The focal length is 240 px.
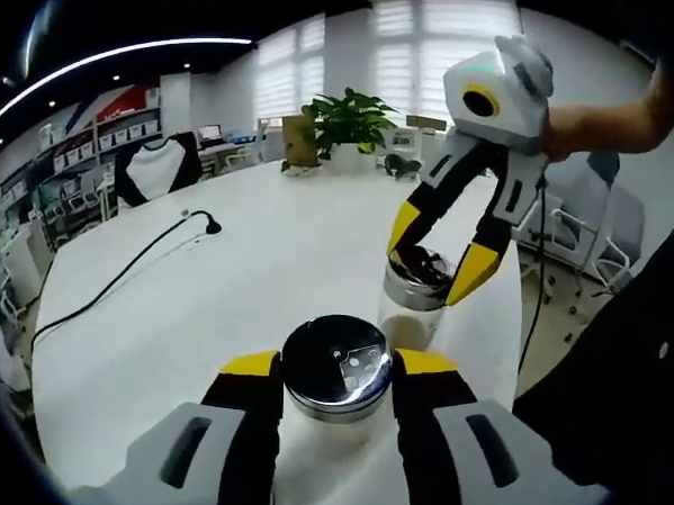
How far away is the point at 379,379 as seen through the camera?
3.60 inches

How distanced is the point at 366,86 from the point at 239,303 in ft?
9.888

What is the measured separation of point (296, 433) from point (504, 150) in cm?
29.5

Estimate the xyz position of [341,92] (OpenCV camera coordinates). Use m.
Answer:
(0.055, -2.155, 2.676)

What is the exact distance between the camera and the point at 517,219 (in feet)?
0.410

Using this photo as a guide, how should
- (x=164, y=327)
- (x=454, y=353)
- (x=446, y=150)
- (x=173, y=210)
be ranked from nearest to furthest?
(x=446, y=150) < (x=454, y=353) < (x=164, y=327) < (x=173, y=210)

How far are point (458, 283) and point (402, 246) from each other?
6.3 cm

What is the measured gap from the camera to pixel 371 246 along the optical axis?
1.417ft

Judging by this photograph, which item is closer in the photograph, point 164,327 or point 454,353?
point 454,353

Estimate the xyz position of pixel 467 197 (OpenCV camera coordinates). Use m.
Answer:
(0.436, -0.183, 0.690)

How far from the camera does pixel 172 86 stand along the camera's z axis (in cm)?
286.1

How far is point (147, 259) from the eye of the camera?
16.33 inches

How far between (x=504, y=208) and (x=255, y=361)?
0.578 ft

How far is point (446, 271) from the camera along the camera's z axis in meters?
0.169

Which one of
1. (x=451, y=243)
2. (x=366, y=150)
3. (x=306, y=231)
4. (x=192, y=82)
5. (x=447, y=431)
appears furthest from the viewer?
(x=192, y=82)

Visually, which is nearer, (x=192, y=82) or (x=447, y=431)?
(x=447, y=431)

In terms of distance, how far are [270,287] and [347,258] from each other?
13.8 cm

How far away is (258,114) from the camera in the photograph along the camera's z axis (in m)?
4.216

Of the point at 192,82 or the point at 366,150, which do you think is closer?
the point at 366,150

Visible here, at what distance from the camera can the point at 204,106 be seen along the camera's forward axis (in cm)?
351.4

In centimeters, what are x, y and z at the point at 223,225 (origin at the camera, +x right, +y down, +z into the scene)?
(-28.6, -6.7, 54.5)

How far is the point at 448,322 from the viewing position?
264mm

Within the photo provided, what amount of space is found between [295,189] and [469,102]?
0.712m
